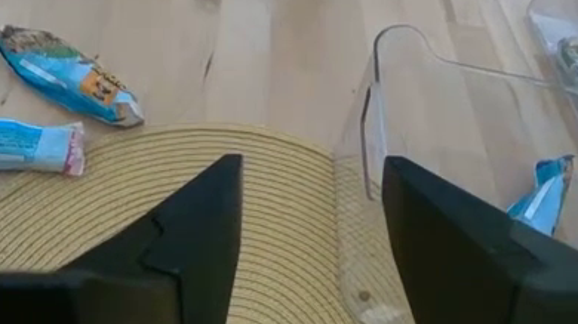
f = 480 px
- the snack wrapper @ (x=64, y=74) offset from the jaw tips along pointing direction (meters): 0.224
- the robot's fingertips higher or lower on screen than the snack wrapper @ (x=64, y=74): lower
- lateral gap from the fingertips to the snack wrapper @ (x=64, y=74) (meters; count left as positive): 0.153
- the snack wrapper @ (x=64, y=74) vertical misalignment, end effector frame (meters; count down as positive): 0.043
